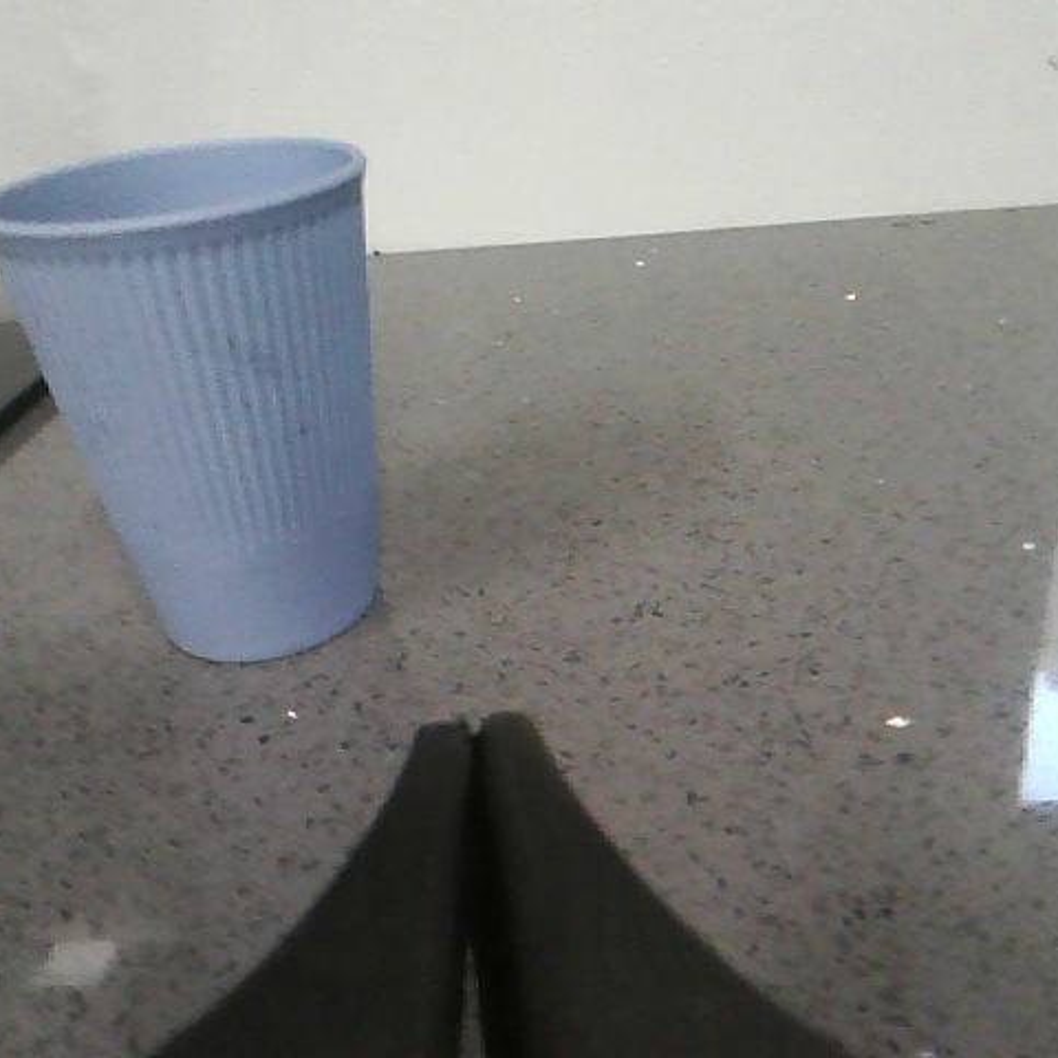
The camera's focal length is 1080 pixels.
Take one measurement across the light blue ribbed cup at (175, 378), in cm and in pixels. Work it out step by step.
Real size: about 12.1 cm
Endpoints: (165, 148), (188, 650)
Apparent size = sqrt((188 - 165)^2 + (650 - 148)^2) = 503 px
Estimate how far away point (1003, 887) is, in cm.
17.9
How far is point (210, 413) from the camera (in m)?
0.219
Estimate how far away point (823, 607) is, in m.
0.253
